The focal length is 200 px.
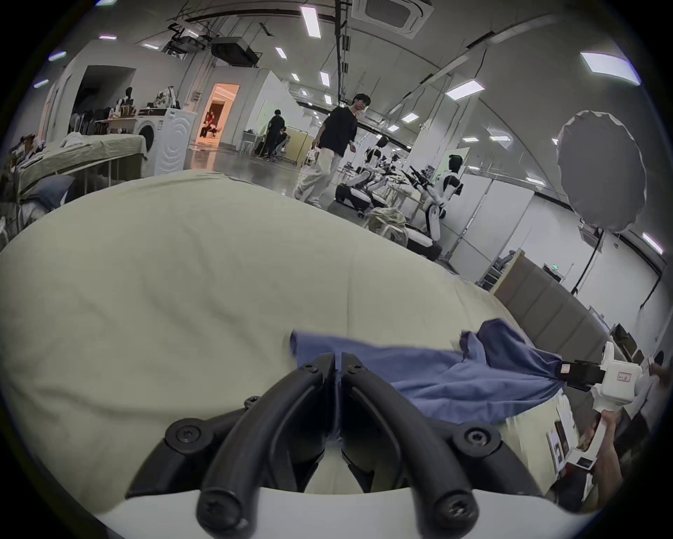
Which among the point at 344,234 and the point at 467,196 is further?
the point at 467,196

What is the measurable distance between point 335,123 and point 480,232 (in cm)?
271.5

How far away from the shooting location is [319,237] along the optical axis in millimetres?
610

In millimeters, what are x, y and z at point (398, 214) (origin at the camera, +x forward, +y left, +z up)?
(1529, -502, 452)

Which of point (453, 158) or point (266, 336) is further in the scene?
point (453, 158)

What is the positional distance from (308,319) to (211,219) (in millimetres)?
366

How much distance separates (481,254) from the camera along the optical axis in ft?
8.29

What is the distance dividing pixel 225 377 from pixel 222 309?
0.10 meters

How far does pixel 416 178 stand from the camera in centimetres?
213.9

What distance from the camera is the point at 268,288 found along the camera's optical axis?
32.3 centimetres

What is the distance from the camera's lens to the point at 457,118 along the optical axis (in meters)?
4.13

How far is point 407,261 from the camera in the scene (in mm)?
785

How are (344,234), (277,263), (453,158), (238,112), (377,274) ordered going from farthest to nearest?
1. (238,112)
2. (453,158)
3. (344,234)
4. (377,274)
5. (277,263)

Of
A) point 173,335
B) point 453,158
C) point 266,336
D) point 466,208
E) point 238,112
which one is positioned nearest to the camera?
point 173,335

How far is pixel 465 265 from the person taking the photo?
2.81m

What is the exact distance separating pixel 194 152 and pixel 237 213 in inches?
211.07

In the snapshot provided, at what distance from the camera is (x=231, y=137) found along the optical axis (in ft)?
16.91

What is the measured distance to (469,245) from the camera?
2.83m

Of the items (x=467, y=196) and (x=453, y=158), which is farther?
(x=467, y=196)

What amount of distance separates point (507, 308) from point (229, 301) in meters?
1.42

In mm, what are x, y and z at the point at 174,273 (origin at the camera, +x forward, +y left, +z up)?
(248, 259, -4)

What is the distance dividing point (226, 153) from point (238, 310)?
6365mm

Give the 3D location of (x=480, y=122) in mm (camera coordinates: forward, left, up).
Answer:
(4630, -5210, 5398)
